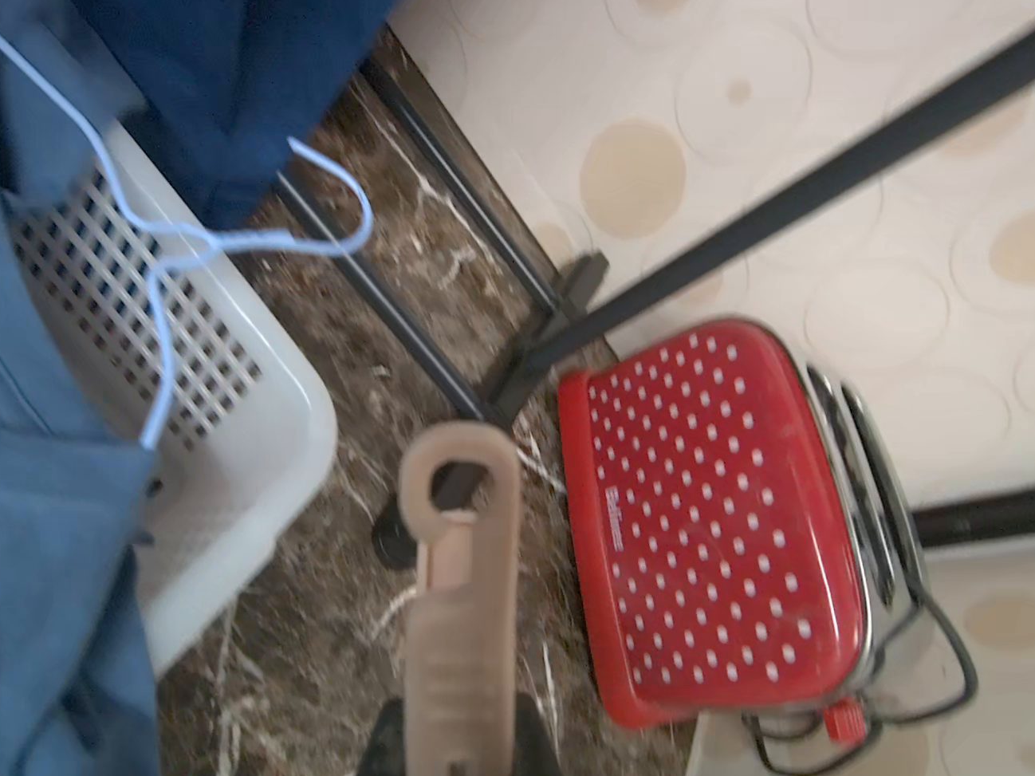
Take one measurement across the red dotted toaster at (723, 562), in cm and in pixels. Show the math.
Actual span ≈ 24.4 cm
Opposite edges: (586, 619), (898, 490)
Apparent span = √((898 - 586)² + (619 - 490)²) = 338 px
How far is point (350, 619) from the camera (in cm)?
31.9
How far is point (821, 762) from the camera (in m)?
0.46
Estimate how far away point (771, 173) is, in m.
0.47
